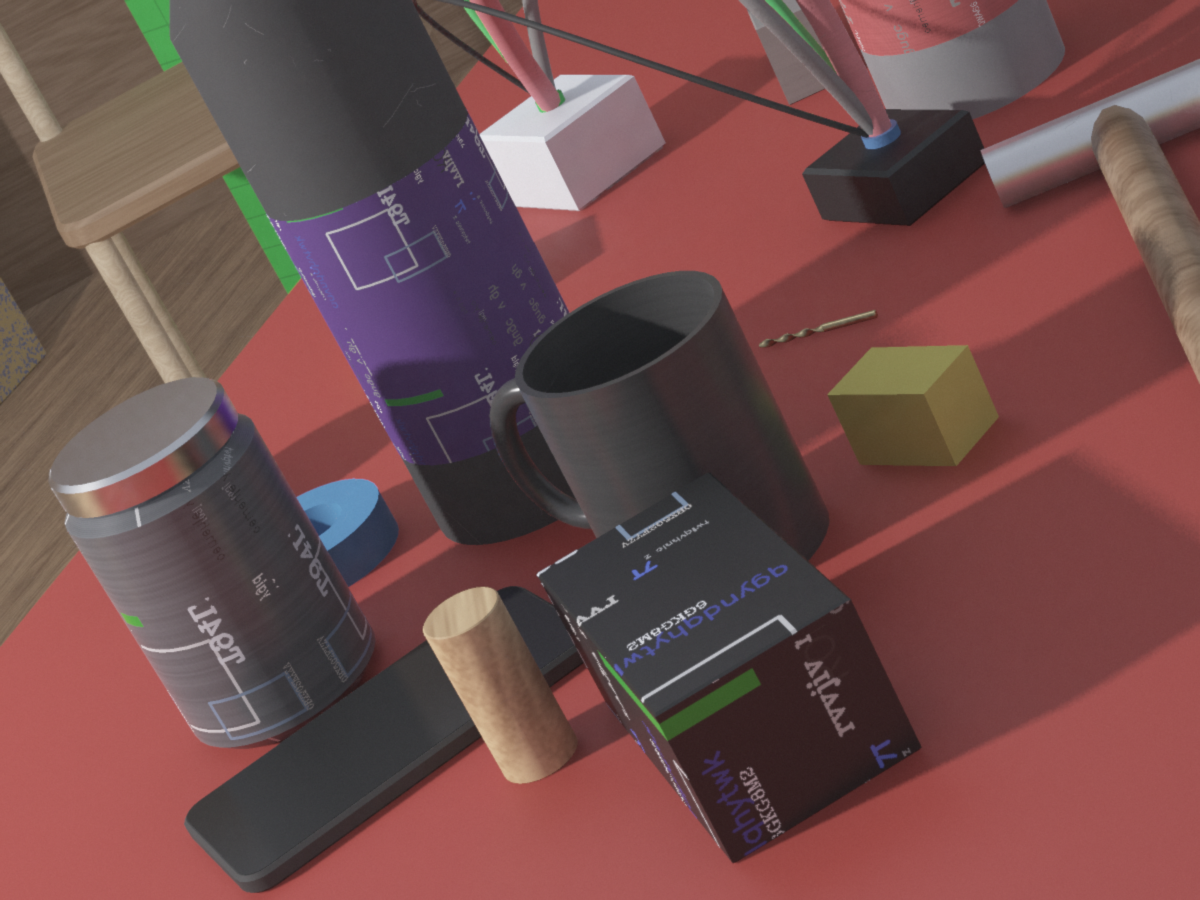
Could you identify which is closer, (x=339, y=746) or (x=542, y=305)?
(x=339, y=746)

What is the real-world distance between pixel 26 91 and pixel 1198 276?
2.275m

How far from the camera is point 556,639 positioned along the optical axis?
96.0cm

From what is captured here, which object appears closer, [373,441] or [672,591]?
[672,591]

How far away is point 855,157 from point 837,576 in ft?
0.980

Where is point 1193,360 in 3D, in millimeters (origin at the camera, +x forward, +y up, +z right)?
(910, 31, 203)

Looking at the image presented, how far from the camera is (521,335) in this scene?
1035 millimetres

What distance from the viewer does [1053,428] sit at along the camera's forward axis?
950 mm

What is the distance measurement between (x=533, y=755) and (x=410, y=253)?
0.216 meters

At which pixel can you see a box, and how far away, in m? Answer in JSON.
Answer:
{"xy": [730, 664], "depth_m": 0.790}

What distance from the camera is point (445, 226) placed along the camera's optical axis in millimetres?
1009

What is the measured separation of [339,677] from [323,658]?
0.011 meters

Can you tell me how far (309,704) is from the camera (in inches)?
39.17

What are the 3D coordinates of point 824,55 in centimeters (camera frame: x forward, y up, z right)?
(115.2, 17.1, 9.7)

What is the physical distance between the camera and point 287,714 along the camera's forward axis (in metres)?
0.993

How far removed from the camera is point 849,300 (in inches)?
43.93

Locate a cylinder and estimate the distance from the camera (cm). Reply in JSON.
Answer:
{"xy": [500, 685], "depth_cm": 88.3}

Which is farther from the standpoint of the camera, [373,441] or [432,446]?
[373,441]

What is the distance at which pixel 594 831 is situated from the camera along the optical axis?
33.80 inches
